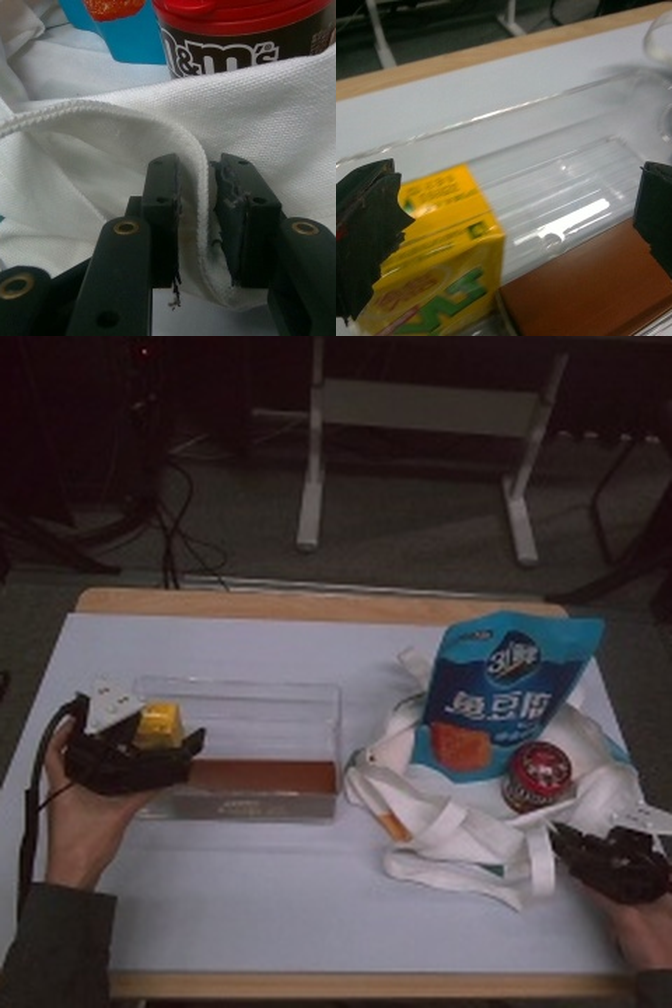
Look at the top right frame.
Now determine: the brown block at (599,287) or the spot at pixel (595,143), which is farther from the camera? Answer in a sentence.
Of the two, the brown block at (599,287) and the spot at pixel (595,143), the farther is the spot at pixel (595,143).
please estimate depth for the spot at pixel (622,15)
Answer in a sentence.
From where the picture was taken, the spot at pixel (622,15) is about 559 millimeters away.
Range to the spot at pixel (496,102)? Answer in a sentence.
The range from the camera to the spot at pixel (496,102) is 349 millimeters.
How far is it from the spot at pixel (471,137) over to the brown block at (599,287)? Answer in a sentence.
The distance of the spot at pixel (471,137) from the brown block at (599,287) is about 197 millimeters.
